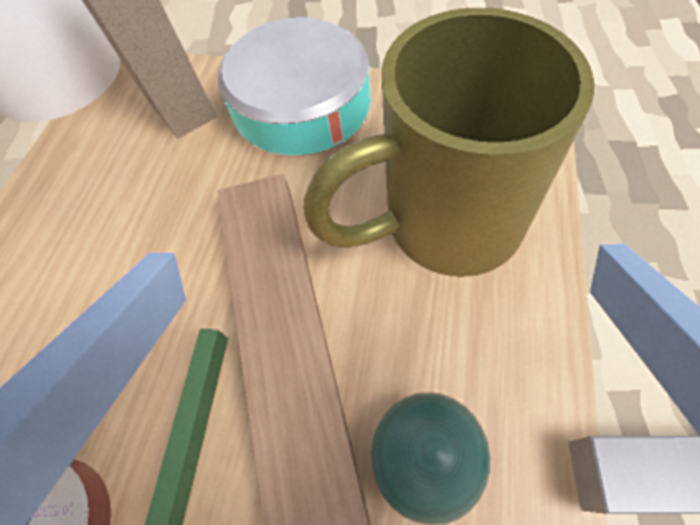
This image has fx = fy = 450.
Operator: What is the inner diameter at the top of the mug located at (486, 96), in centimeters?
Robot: 6.4 cm.
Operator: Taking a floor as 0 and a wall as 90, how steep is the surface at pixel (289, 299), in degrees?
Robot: 0°.
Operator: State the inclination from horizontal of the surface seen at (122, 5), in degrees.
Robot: 90°.
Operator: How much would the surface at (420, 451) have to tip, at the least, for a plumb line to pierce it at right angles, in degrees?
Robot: 12°.
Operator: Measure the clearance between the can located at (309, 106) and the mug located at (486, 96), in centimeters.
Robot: 4.1 cm.
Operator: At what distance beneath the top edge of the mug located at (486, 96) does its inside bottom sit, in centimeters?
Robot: 8.7 cm.
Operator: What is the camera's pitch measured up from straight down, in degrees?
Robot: 26°.
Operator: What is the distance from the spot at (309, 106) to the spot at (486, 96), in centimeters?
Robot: 8.9 cm.
